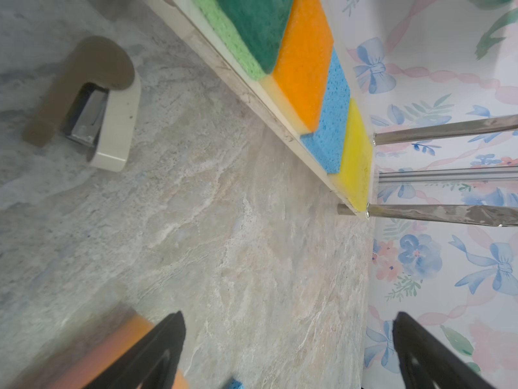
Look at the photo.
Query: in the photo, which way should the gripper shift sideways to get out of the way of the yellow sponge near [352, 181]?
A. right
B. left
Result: B. left
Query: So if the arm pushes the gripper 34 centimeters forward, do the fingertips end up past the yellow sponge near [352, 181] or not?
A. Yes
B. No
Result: A. Yes
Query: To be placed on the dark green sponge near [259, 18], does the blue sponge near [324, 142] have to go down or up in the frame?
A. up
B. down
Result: A. up
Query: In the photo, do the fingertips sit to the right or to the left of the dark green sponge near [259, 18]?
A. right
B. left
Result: A. right
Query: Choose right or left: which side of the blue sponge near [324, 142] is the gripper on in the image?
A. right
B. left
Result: B. left
